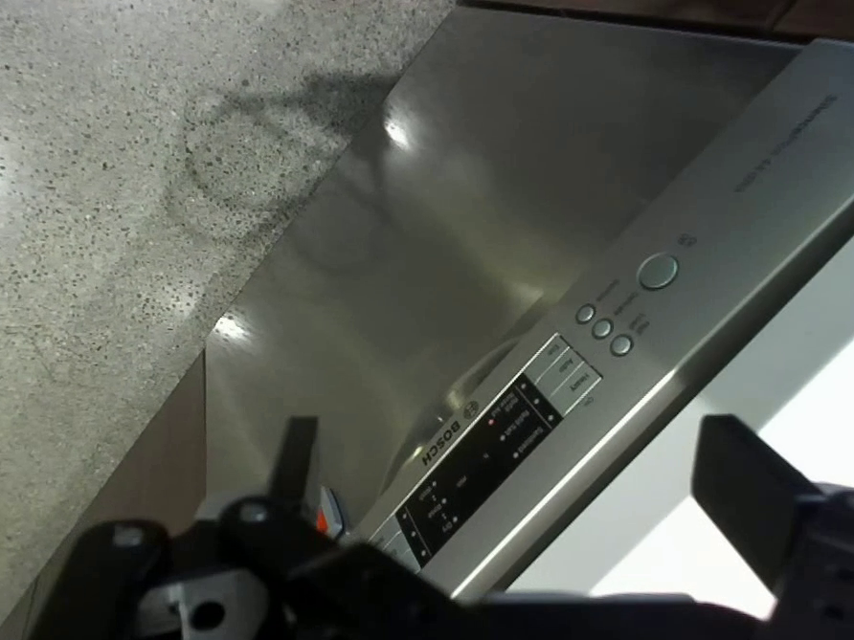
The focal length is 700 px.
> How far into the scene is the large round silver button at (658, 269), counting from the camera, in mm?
Approximately 371 mm
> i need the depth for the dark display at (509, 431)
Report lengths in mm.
Approximately 398 mm
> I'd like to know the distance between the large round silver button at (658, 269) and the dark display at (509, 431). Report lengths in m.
Approximately 0.12 m
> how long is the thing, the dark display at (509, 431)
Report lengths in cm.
Approximately 12 cm
